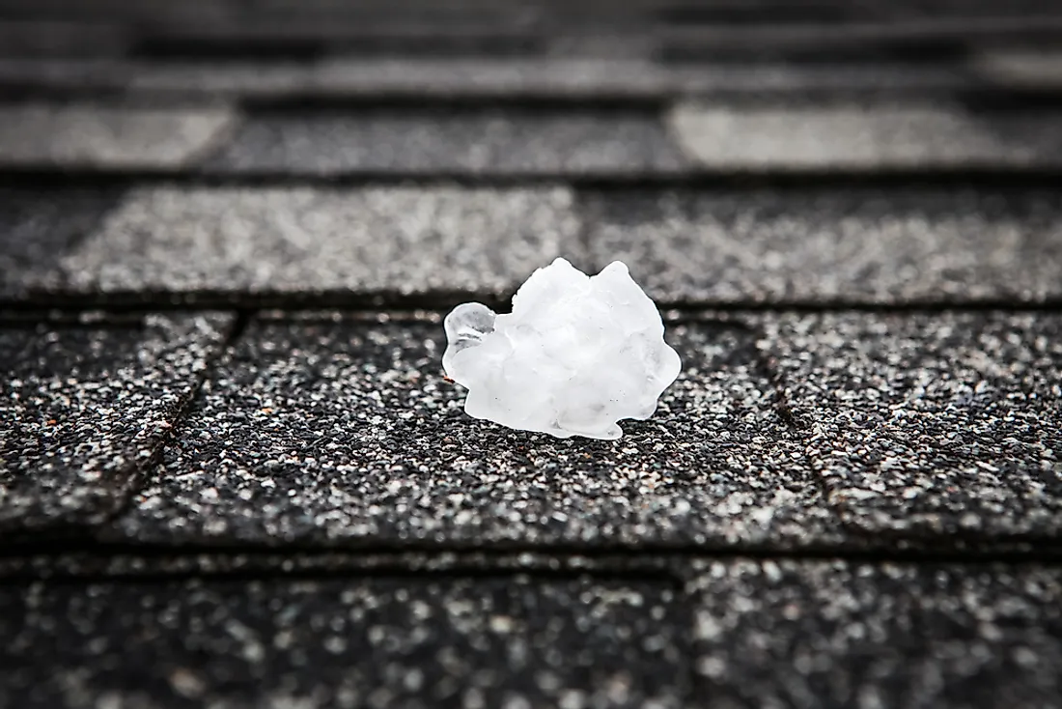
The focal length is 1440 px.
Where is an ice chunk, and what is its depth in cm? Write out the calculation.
Pixel: (562, 354)
Endpoints: (443, 360), (670, 348)
Apparent span = sqrt((670 - 443)**2 + (360 - 348)**2) = 227 px
Actual span ~ 5.1 cm
Distance = focal length * actual span / apparent span = 1440 * 5.1 / 227 = 32.4 cm
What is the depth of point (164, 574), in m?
0.283
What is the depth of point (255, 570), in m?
0.283
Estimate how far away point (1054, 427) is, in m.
0.326
